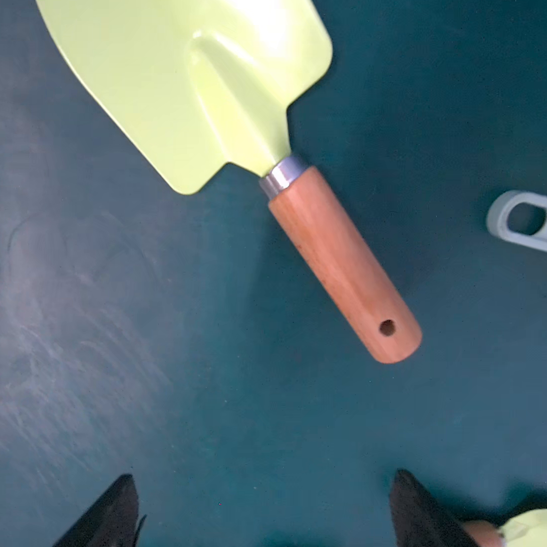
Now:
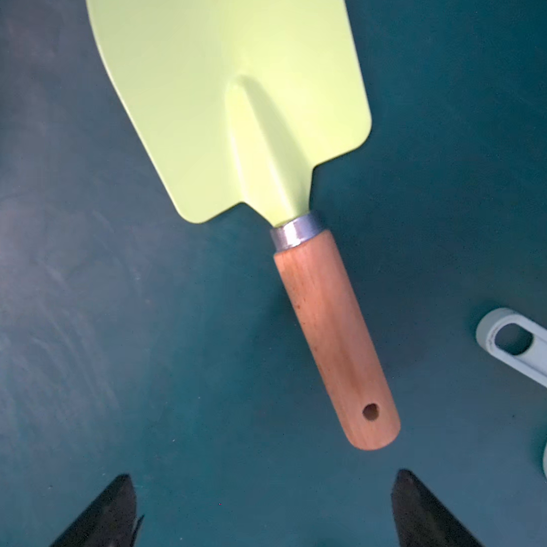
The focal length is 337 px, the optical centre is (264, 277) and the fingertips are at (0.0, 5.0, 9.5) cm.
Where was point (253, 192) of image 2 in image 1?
[234, 150]
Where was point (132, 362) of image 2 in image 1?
[170, 340]
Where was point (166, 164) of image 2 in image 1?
[151, 147]
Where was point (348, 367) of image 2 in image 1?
[356, 291]
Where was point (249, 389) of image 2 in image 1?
[281, 337]
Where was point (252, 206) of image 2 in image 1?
[237, 163]
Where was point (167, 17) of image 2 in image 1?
[115, 5]
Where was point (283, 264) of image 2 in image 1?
[276, 210]
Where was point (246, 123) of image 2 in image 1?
[212, 85]
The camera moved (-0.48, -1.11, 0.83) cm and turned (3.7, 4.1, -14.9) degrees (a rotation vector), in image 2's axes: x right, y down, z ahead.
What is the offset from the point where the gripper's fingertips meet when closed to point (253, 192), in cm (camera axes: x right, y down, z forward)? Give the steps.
Same point in image 1: (234, 150)
Lens distortion: small, but non-square pixels can throw off triangulation
Depth by eye ≈ 12.4 cm
Right of the camera ≈ -0.4 cm
Down from the camera ≈ -2.9 cm
Offset = (right, down, depth) − fingertips = (-0.4, -2.9, 12.4) − (0.0, 5.0, 9.5) = (-0.4, -7.9, 2.9) cm
Is that point where the fingertips would close? no
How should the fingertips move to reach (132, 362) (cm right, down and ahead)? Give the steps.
Same point in image 1: (170, 340)
Lens distortion: small
With the camera's turn undone = (170, 340) rotated by (-3.7, -4.1, 14.9) degrees = (126, 334)
Parallax in y = 334 − 362 = -28 px
Pixels from centre = 334 − 277 = 57 px
Depth = (focal length × move down − pixels from centre × move ahead) ÷ parallax = (337 × (-1.11) − 57 × 0.83) ÷ (-28) = (-374.07 − 47.31) ÷ (-28) = -421.38 ÷ (-28) = 15.0 cm
Right of the camera ≈ -5.9 cm
Down from the camera ≈ 3.5 cm
Offset = (right, down, depth) − fingertips = (-5.9, 3.5, 15.0) − (0.0, 5.0, 9.5) = (-5.9, -1.5, 5.5) cm
Is that point where the fingertips would close? no
